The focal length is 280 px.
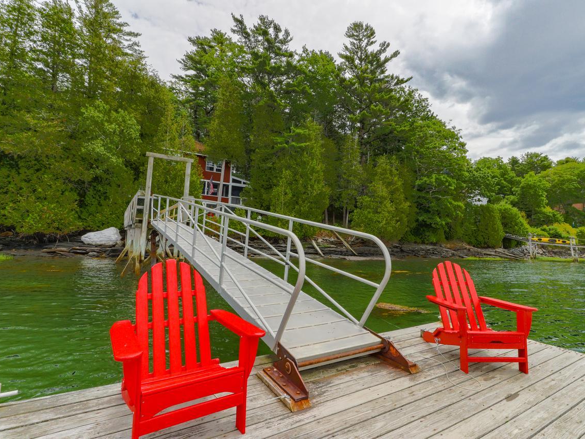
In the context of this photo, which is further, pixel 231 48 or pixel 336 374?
pixel 231 48

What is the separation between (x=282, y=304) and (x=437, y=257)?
2423 cm

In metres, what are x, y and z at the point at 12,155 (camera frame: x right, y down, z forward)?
(-17.36, -4.01, 18.09)

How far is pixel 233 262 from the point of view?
645cm

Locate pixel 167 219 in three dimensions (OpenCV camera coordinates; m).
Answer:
(-4.35, -0.01, 9.97)

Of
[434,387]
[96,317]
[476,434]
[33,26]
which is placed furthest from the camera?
[33,26]

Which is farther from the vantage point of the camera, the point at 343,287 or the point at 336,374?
the point at 343,287

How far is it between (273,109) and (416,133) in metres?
14.1

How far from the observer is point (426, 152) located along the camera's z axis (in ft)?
85.9

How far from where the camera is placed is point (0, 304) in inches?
279

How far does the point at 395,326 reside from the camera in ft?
20.8

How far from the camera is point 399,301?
28.8 ft

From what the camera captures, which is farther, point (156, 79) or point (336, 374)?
point (156, 79)

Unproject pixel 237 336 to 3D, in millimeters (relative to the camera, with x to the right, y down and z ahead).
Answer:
(-1082, 2357, 5638)

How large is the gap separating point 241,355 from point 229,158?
84.6ft

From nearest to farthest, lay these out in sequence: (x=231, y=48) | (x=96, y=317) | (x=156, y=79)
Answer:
(x=96, y=317), (x=156, y=79), (x=231, y=48)

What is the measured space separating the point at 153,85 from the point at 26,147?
1002cm

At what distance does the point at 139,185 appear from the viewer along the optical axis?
2073 cm

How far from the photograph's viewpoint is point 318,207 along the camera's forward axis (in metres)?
23.3

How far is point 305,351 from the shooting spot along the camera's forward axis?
8.63 ft

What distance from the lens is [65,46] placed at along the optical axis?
66.5 feet

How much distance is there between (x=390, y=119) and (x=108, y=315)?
27.7m

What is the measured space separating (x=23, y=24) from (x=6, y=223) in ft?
42.8
